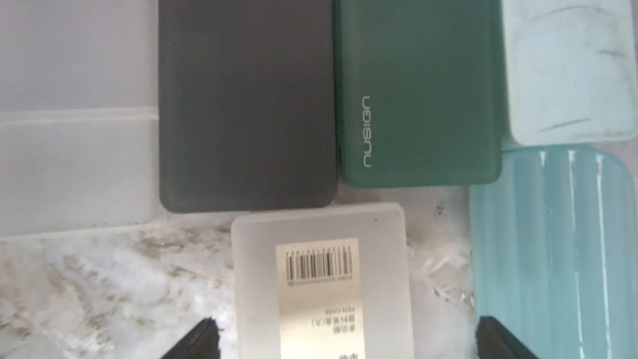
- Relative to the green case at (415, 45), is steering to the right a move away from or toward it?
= toward
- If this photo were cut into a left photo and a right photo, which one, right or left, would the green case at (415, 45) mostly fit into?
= right
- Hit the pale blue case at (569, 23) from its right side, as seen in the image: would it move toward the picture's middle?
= yes
